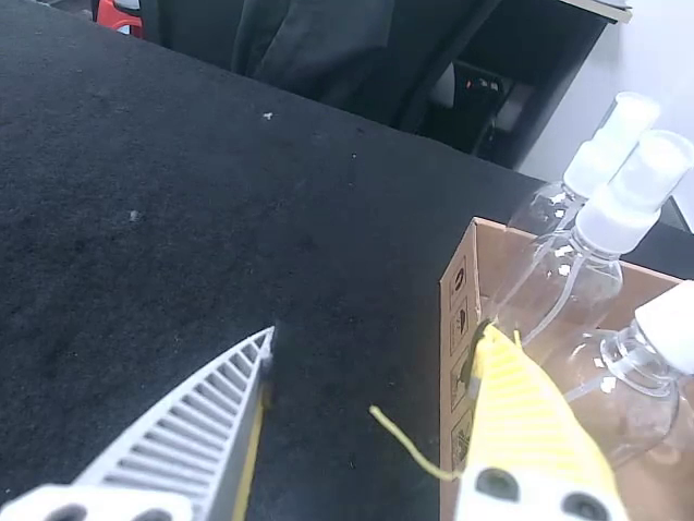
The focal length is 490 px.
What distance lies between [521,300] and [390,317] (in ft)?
0.252

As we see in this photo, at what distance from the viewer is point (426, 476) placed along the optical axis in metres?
0.223

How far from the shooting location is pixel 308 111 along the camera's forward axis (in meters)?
0.431

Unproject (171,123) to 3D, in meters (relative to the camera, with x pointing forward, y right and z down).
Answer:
(0.370, -0.132, -0.103)

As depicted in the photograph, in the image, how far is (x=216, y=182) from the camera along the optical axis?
0.333 m

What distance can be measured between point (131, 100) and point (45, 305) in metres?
0.205

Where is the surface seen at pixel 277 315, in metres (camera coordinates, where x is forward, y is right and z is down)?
(0.266, -0.037, 0.030)

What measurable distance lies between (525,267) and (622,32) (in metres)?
1.685

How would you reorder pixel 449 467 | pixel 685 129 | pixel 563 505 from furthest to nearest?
pixel 685 129, pixel 449 467, pixel 563 505

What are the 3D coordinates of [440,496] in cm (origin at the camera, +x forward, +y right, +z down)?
(21.8, 4.1, 10.2)

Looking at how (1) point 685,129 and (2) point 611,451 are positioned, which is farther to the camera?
(1) point 685,129

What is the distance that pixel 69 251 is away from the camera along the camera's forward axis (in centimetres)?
26.3

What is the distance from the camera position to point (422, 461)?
0.227 m

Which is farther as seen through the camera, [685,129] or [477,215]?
[685,129]

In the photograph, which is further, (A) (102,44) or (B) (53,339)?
(A) (102,44)

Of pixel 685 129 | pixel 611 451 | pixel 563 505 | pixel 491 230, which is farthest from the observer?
pixel 685 129

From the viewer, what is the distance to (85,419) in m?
0.204

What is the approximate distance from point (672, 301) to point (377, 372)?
0.460 ft

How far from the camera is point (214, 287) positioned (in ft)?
0.885

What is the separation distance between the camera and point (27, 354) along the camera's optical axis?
0.712ft

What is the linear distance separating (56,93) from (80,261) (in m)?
0.178

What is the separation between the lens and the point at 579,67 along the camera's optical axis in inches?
62.41

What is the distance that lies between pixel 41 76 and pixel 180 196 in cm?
17.2
